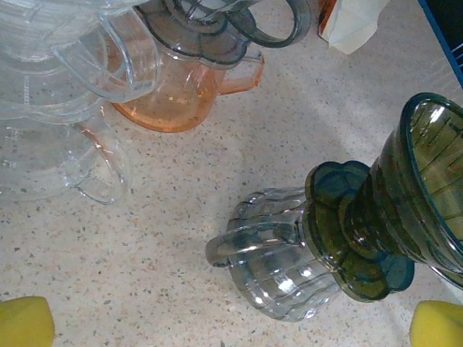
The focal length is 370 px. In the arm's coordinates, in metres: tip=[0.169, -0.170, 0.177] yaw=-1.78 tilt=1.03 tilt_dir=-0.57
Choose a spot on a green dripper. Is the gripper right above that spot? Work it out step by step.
Green dripper: pixel (450, 196)
Spot straight below the gripper: (93, 344)
Gap right in the picture ≈ 0.174 m
Gap up in the picture ≈ 0.084 m
Picture right, in the arm's axes = (cos(yaw), sin(yaw)) = (cos(-1.78), sin(-1.78)) = (-0.208, -0.978)
Picture up, in the arm's axes = (-sin(yaw), cos(yaw)) = (0.978, -0.208)
Move = gap right * picture right + gap up * picture up = 0.174 * (-0.208, -0.978) + 0.084 * (0.978, -0.208) = (0.046, -0.188) m
Target = tip + move = (0.169, -0.170) + (0.046, -0.188) = (0.215, -0.358) m
Length of the move = sqrt(0.046^2 + (-0.188)^2) = 0.194 m
Lined up (within 0.02 m)? 0.194 >= 0.02, so no
